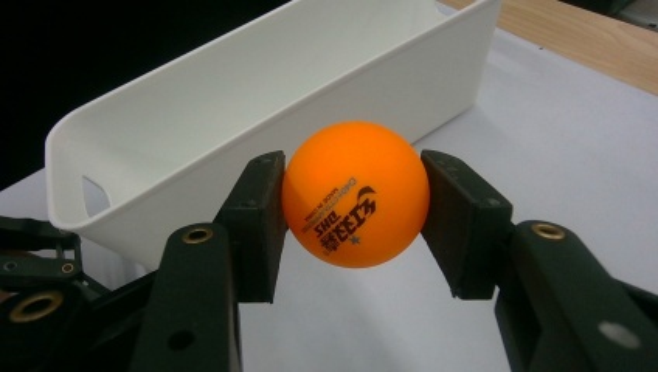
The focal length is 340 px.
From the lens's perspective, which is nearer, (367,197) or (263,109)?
(367,197)

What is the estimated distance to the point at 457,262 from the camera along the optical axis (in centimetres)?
7.9

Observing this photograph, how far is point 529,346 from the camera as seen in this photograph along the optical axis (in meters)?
0.063

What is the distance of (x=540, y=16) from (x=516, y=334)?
0.399 metres

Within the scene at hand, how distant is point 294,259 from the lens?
0.740 ft

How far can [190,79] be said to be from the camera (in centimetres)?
22.8

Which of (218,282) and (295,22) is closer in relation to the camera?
(218,282)

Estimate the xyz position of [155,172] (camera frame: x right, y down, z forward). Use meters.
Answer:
(-0.131, -0.010, 0.255)

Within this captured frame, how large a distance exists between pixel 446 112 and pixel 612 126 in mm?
114

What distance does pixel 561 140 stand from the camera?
0.777ft

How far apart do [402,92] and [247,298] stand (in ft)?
0.543

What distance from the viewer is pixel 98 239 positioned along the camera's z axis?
0.163m

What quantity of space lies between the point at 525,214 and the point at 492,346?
8.5 cm

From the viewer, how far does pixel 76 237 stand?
7.54 inches

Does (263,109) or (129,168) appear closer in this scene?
(129,168)

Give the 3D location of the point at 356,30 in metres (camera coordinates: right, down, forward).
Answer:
(0.022, -0.125, 0.270)

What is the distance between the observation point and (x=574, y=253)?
0.064 m

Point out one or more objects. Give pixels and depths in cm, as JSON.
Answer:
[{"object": "bin", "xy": [256, 93], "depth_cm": 26.1}]
